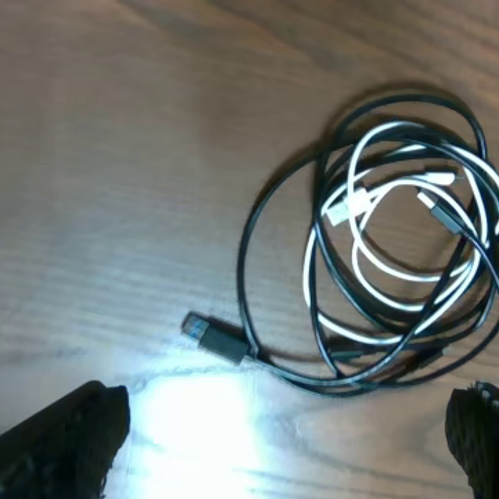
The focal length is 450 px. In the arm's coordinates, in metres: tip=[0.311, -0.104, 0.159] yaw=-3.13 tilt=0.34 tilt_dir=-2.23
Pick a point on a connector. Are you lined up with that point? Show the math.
Connector: at (221, 337)
Going straight down, the gripper lands at: (223, 252)
Gap right in the image ≈ -0.003 m
Gap up in the image ≈ -0.050 m
Image right, in the arm's axes = (cos(yaw), sin(yaw)) = (cos(-3.13), sin(-3.13)) = (-1.000, -0.012)
Image up, in the arm's axes = (-sin(yaw), cos(yaw)) = (0.012, -1.000)
Move = gap right × image right + gap up × image up = -0.003 × (-1.000, -0.012) + (-0.050) × (0.012, -1.000) = (0.002, 0.050) m
Goal = tip + move = (0.311, -0.104) + (0.002, 0.050) = (0.313, -0.054) m
Distance to move = √(0.002² + 0.050²) = 0.050 m
Lined up (within 0.02 m)? 0.050 ≥ 0.02, so no
